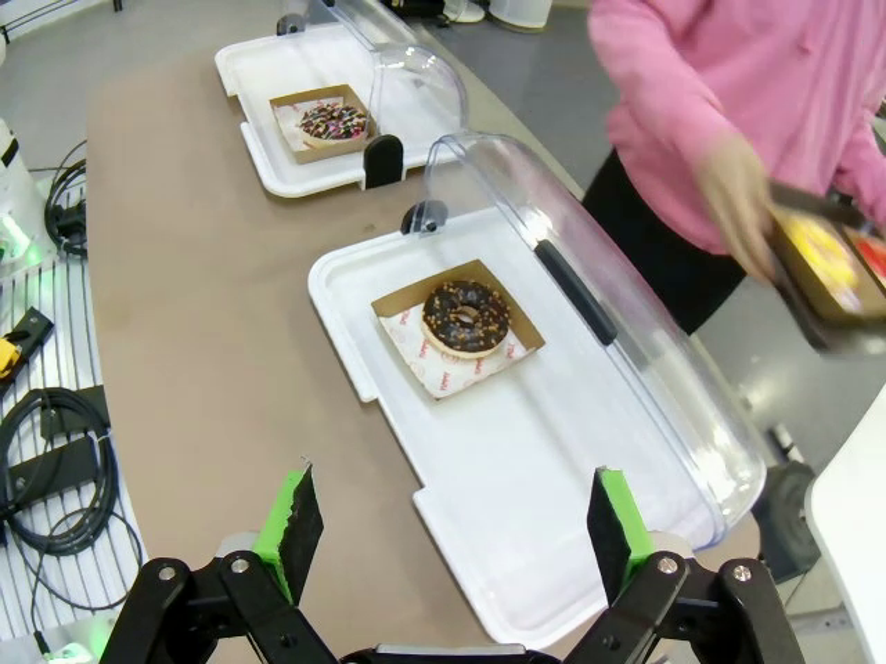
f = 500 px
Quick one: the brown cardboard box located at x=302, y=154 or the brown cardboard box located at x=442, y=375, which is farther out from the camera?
The brown cardboard box located at x=302, y=154.
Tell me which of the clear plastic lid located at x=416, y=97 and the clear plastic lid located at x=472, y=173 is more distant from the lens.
The clear plastic lid located at x=416, y=97.
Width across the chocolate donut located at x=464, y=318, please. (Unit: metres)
0.091 meters.
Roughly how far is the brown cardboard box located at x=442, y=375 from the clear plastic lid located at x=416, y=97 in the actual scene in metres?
0.343 meters.
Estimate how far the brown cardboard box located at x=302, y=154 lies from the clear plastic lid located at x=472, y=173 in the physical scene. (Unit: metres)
0.311 meters.
